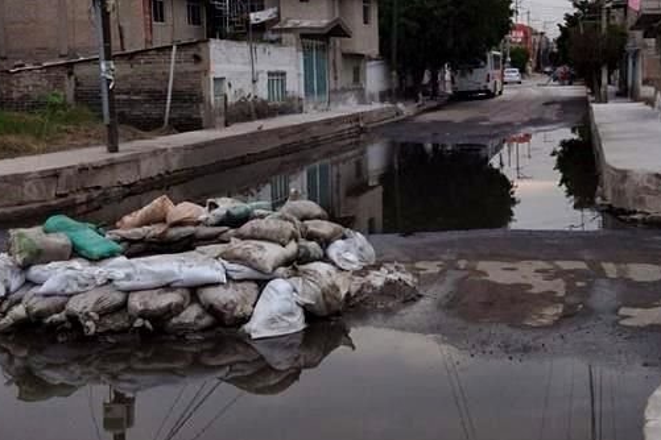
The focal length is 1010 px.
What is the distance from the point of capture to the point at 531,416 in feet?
18.8

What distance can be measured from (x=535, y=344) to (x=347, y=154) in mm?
18857

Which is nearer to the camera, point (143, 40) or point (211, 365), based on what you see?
point (211, 365)

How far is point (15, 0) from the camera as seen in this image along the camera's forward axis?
123 ft

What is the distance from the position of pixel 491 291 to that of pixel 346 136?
24.2 m

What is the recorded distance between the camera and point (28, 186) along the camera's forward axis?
52.1ft

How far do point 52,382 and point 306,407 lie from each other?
1809 millimetres

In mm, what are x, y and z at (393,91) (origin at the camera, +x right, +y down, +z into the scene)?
(3293, -6678, 51944)

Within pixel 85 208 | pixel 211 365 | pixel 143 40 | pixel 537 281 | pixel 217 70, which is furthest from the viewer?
pixel 143 40

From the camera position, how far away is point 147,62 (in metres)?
28.8

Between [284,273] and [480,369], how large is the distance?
2.08 m

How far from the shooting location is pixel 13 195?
15.7 metres

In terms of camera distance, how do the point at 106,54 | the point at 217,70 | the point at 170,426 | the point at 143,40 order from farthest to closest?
1. the point at 143,40
2. the point at 217,70
3. the point at 106,54
4. the point at 170,426

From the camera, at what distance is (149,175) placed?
66.0 ft

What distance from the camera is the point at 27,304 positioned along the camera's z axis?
790 cm

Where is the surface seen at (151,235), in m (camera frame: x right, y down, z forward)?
(-1.59, 0.13, 9.21)

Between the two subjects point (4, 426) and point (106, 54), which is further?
point (106, 54)

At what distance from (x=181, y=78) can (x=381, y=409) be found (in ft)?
78.0

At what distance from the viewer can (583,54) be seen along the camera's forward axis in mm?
48226

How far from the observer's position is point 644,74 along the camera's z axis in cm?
4118

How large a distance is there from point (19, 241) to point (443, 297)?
3.45 metres

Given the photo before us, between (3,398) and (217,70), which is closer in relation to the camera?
(3,398)

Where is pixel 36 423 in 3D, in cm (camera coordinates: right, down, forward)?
(-169, 118, 605)
